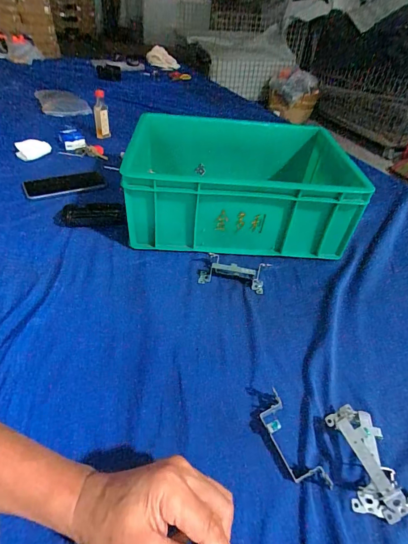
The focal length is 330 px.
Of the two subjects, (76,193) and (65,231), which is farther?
(76,193)

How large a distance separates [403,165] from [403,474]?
8.820ft

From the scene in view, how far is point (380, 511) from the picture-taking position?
1.025 ft

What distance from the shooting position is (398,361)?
0.458 metres

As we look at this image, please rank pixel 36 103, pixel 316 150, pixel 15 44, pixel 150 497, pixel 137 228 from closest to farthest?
pixel 150 497, pixel 137 228, pixel 316 150, pixel 36 103, pixel 15 44

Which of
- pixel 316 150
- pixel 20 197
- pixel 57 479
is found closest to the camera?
pixel 57 479

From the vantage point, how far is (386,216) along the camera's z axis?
750mm

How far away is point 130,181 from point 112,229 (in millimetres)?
146

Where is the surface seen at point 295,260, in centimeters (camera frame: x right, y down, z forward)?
(16.5, -2.1, 60.1)

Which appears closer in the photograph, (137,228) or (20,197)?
(137,228)

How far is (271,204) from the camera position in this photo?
0.540m

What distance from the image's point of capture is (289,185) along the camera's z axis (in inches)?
20.34

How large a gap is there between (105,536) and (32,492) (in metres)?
0.072

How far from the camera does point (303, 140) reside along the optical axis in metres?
0.777

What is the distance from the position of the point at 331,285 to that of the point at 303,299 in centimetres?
6.7

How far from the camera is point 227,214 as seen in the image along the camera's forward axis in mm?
554

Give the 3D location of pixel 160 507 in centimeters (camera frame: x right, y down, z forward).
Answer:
(-3.1, 16.8, 23.6)

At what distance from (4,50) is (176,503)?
1.787 m

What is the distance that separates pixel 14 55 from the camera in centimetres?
135.0

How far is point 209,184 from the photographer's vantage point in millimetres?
505

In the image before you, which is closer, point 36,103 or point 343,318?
point 343,318

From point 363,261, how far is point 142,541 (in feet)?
1.842

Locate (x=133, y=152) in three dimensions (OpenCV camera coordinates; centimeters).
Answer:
(-16.9, -28.5, 79.3)
